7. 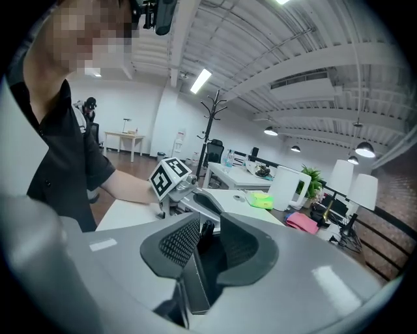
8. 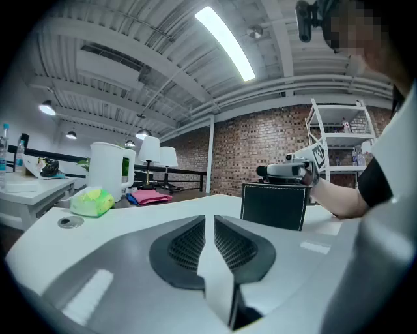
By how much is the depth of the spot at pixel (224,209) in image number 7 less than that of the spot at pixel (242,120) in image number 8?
1.91 meters
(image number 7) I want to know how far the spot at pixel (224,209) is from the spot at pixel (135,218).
about 0.31 meters
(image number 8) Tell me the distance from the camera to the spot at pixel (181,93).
about 2.16 meters
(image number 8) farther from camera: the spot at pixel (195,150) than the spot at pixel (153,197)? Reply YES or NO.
YES
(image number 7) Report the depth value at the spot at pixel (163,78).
about 2.42 meters
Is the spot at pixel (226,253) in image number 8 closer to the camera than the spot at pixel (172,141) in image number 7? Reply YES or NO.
YES
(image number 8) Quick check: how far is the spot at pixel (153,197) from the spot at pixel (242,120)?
about 2.55 meters
